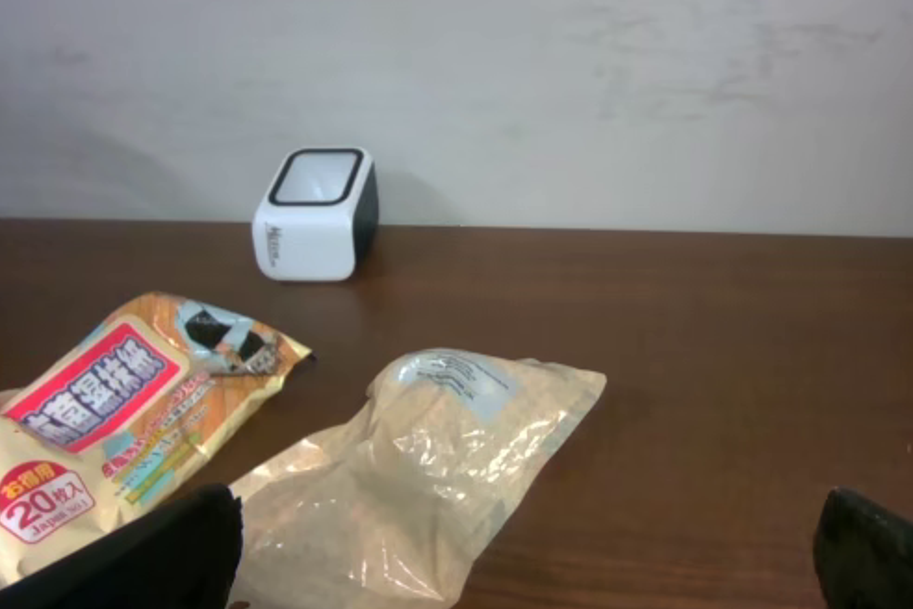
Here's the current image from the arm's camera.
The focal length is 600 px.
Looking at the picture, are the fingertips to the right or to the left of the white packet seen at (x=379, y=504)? right
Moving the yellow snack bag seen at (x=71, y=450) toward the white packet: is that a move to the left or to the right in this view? right
